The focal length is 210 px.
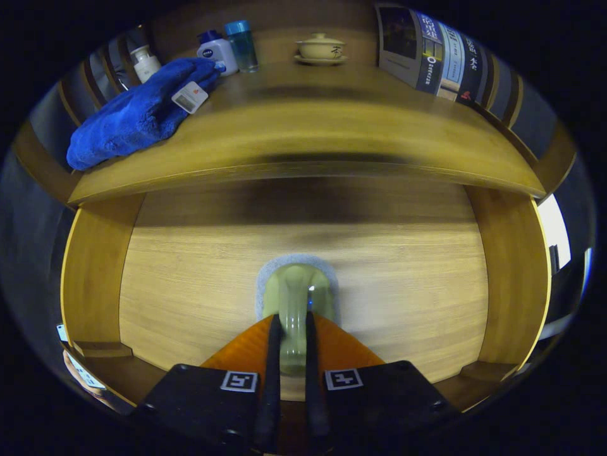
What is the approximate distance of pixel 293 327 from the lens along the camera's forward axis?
0.131 m

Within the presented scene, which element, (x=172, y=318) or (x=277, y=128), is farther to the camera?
(x=172, y=318)

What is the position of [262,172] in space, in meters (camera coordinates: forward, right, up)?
(0.120, -0.024, 0.039)

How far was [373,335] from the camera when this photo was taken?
175 millimetres

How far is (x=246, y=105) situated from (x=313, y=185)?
140 millimetres

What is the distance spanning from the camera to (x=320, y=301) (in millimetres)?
161

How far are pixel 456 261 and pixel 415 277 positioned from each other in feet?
0.230

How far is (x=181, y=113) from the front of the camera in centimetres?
14.7

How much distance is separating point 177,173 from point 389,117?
172 mm

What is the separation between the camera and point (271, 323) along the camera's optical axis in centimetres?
12.1

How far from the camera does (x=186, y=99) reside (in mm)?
148

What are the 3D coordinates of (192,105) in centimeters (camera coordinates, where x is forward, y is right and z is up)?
(15.8, -11.4, 15.1)

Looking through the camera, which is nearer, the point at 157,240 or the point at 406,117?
the point at 406,117

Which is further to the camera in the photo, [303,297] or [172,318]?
[172,318]

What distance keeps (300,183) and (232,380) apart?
0.247m

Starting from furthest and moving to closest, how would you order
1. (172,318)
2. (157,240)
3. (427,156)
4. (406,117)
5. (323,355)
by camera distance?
(157,240)
(172,318)
(406,117)
(427,156)
(323,355)

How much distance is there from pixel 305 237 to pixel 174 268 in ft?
0.554

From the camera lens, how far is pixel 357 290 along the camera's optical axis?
0.650ft

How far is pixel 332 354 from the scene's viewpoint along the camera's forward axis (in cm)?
8.1

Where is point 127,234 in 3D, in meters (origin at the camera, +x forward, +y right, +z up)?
(0.233, -0.270, -0.007)

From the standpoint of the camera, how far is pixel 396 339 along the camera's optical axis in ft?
0.559

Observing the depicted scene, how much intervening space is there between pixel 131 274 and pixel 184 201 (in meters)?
0.150

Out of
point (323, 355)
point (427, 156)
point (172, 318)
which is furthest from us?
point (172, 318)
